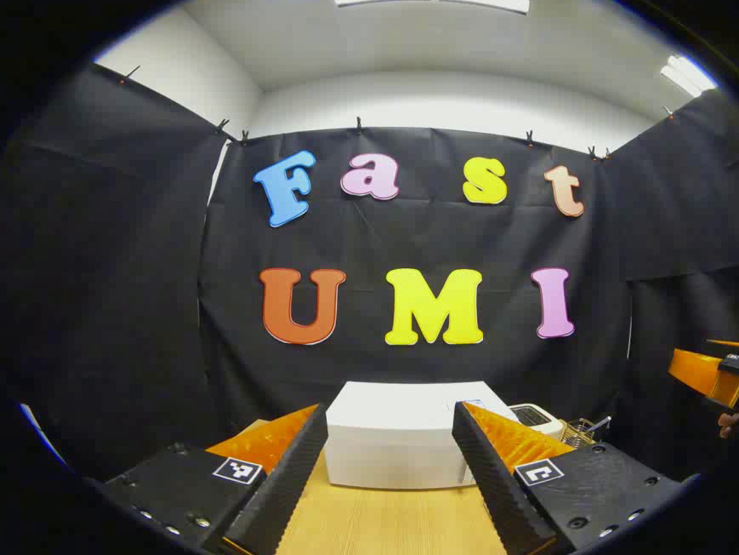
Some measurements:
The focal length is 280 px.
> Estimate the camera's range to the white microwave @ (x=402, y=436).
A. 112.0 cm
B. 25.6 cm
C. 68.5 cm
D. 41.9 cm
D
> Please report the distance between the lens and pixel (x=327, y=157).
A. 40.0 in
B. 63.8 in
A
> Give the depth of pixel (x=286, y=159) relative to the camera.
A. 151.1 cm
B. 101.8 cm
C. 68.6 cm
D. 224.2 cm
B
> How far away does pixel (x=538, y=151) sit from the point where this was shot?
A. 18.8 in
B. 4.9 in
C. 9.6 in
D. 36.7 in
D
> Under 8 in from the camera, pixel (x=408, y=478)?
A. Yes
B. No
B
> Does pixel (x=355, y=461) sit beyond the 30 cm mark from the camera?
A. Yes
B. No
A
